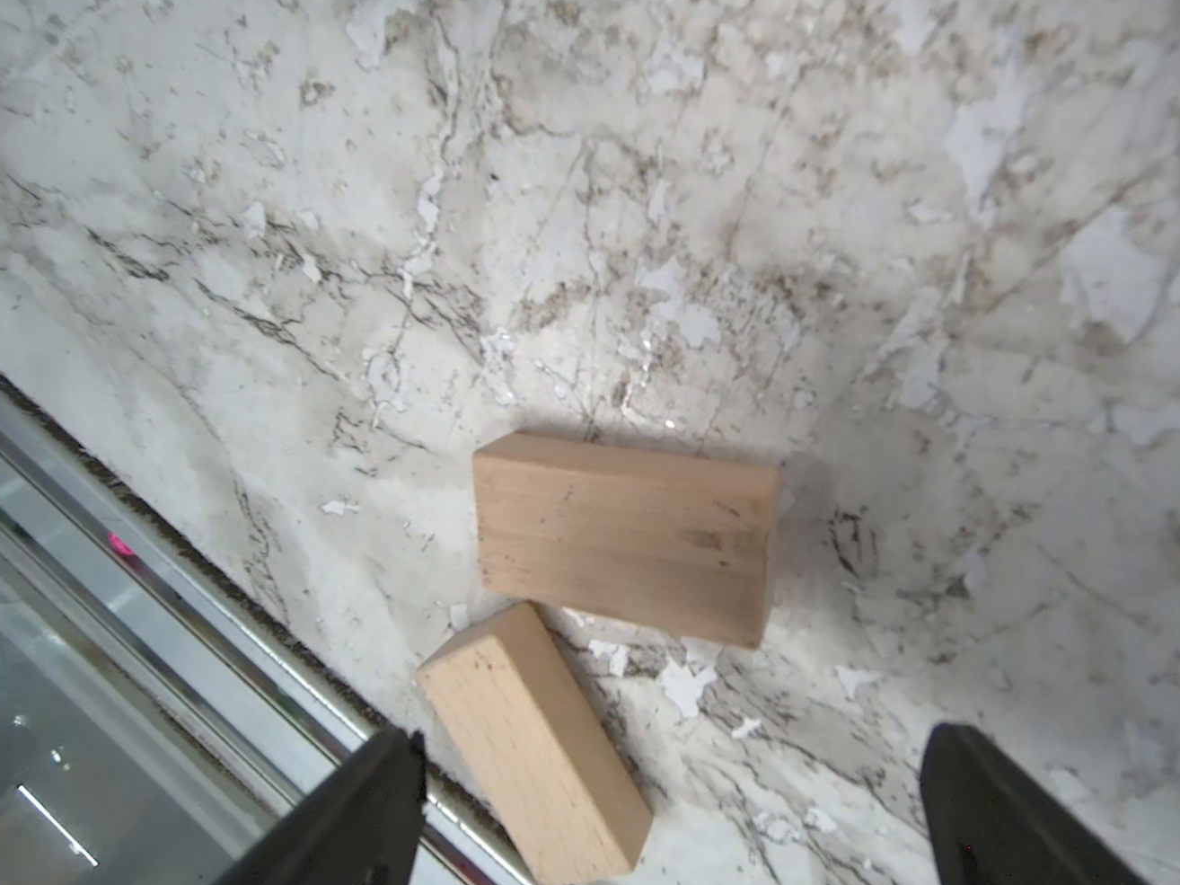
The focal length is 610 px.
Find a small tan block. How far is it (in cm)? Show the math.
Pixel: (501, 687)
Opposite edges: (468, 630), (609, 876)
Span in the image = √((609 - 468)² + (876 - 630)²) = 284 px
True span ≈ 5.9 cm
Distance = focal length × true span / span in the image = 610 × 5.9 / 284 = 12.7 cm
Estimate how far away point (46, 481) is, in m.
0.194
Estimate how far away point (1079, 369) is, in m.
0.093
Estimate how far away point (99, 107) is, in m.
0.149
